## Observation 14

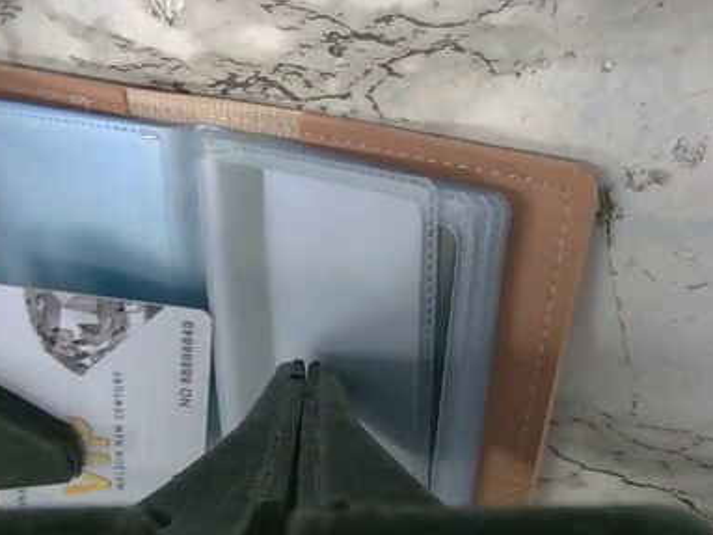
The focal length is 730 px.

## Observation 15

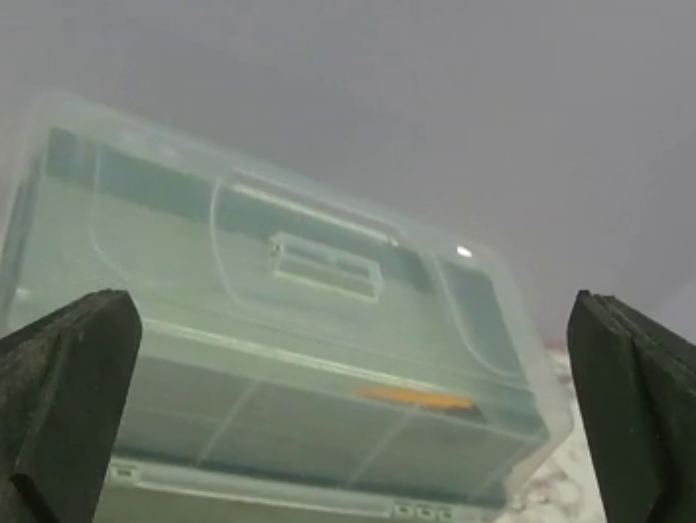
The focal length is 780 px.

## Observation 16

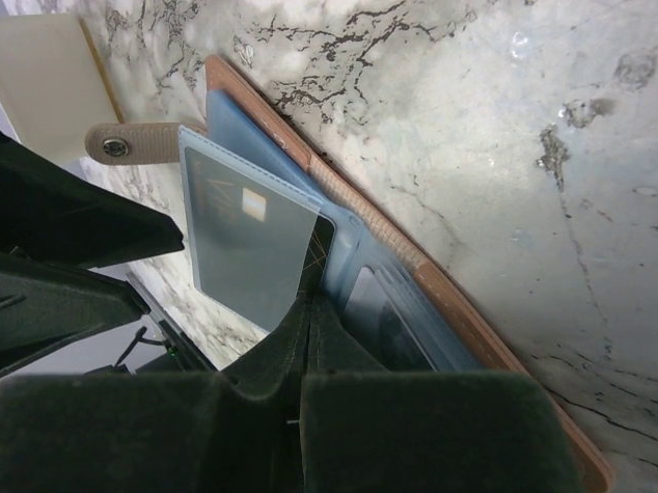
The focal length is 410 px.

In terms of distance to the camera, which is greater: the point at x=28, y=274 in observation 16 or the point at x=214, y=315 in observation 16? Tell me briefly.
the point at x=214, y=315 in observation 16

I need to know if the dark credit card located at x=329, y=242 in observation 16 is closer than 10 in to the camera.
yes

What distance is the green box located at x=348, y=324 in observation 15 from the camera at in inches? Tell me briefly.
20.0 in, roughly.

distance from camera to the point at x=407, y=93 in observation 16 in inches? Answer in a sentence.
The point at x=407, y=93 in observation 16 sits about 3.3 in away.

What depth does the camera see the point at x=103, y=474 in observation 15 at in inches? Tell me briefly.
Maybe 5.5 in.

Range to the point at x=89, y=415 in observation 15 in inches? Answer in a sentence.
The camera is 5.2 in from the point at x=89, y=415 in observation 15.

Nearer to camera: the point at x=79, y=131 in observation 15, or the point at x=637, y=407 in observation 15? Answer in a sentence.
The point at x=637, y=407 in observation 15 is nearer.

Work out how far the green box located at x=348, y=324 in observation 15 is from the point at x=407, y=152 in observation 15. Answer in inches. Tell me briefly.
About 10.7 in, straight-line.

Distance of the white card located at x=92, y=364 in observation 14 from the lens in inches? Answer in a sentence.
The depth is 6.7 in.

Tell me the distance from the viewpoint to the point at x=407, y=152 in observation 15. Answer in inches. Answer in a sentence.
The depth is 28.8 in.

